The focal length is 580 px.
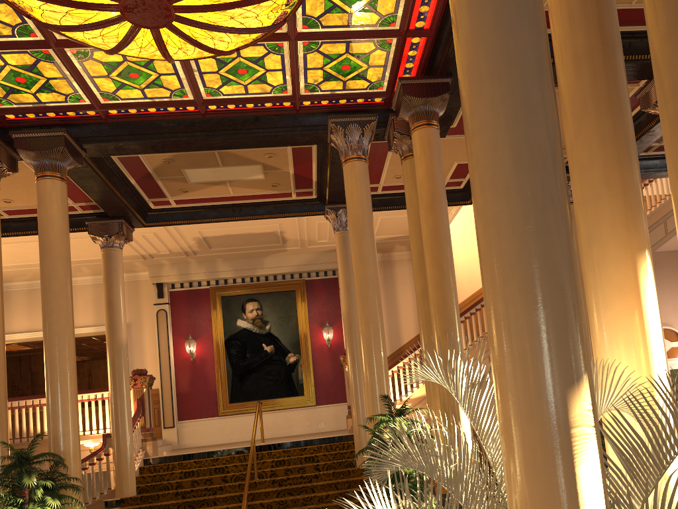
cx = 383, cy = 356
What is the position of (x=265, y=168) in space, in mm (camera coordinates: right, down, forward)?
(-2046, -3180, 9721)

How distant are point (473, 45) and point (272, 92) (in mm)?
6094

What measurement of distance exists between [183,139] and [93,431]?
20.9 ft

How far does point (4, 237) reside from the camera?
1176 cm

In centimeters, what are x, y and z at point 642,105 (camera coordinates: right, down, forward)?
(349, -345, 789)

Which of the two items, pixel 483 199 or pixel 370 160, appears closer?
pixel 483 199

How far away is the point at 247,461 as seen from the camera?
36.4 ft

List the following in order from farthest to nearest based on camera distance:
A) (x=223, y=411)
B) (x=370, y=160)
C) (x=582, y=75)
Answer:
1. (x=223, y=411)
2. (x=370, y=160)
3. (x=582, y=75)

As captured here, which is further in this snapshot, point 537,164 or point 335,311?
point 335,311

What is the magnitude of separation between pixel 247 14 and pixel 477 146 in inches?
174

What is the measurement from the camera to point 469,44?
2.12m

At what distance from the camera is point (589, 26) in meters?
3.03

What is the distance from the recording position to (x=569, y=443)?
192 cm

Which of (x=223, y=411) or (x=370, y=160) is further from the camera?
(x=223, y=411)

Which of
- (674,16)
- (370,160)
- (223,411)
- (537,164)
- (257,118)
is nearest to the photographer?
(537,164)

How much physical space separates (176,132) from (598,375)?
23.7 ft

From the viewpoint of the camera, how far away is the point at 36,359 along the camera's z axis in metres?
17.1

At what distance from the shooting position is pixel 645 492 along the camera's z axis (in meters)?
2.25

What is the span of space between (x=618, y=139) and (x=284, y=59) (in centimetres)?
514

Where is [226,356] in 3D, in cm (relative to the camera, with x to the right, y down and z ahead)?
(-420, -2, 1527)

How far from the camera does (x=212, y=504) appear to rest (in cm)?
984

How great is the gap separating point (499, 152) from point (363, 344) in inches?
222

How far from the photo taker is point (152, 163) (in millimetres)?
9070
